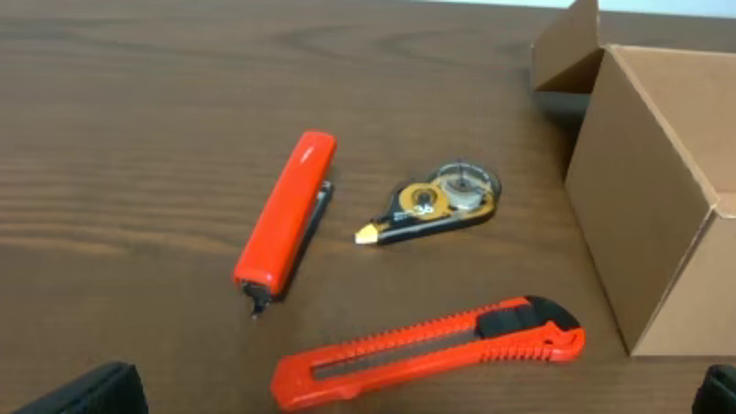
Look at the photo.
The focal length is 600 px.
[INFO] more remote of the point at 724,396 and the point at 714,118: point at 714,118
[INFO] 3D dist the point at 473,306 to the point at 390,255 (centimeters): 5
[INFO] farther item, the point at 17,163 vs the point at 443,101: point at 443,101
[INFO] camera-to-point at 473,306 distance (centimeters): 30
